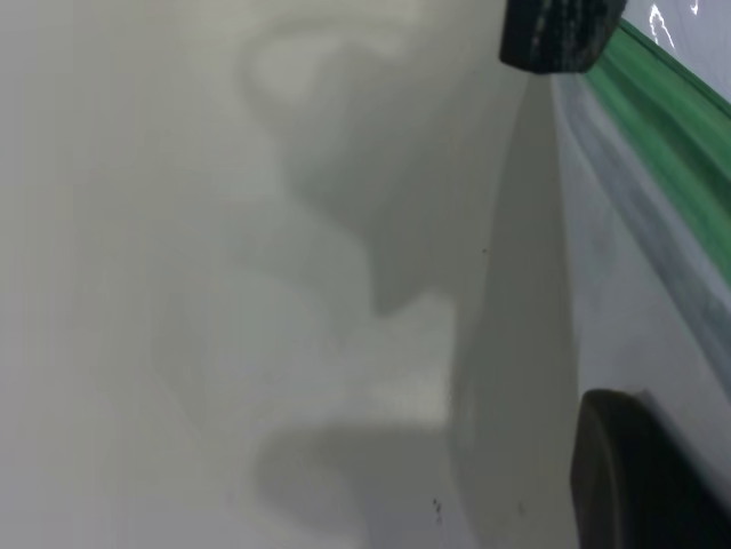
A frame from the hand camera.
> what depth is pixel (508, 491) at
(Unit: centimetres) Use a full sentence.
The range from the camera to pixel (508, 491) is 24.0 centimeters.
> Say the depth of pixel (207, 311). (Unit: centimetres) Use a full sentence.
Pixel (207, 311) lies at roughly 25.6 centimeters from the camera.
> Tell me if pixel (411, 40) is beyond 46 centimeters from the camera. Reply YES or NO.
NO
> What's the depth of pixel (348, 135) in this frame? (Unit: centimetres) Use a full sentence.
The distance from the camera to pixel (348, 135) is 27.0 centimeters.
